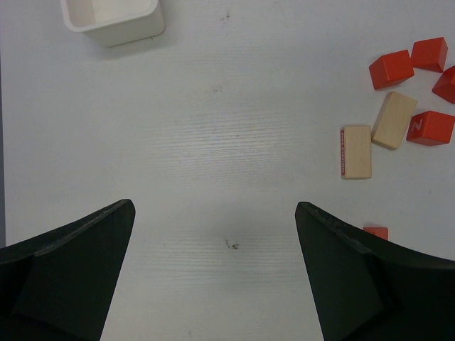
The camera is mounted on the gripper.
Do the gripper's fingertips sit more than 10 centimeters away from the small red cube at 430,127, measured in a straight line? Yes or no?
Answer: Yes
What displacement of the small red cube at 430,127, in camera-frame left/right, up/down and forward/back, would make it coincide with the tan block at 399,106? Report lengths in cm. Positive means right and up and forward.
Answer: (-2.3, 2.6, 1.7)
